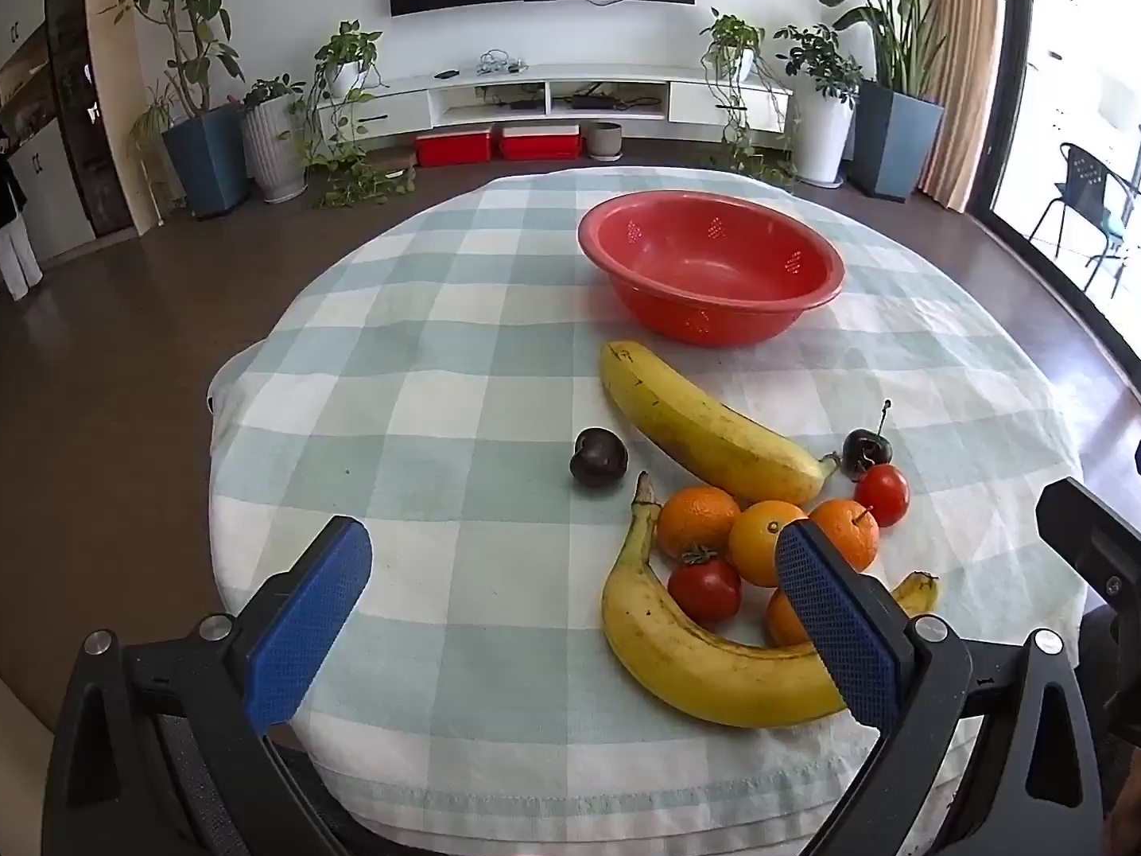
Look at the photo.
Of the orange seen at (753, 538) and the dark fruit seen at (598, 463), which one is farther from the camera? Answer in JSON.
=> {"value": "dark fruit"}
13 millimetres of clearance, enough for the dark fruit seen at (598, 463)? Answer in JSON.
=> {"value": false}
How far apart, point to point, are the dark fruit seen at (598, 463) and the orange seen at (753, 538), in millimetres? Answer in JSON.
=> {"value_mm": 89}
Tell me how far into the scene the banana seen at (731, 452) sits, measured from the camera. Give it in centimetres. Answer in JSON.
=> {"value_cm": 22.9}
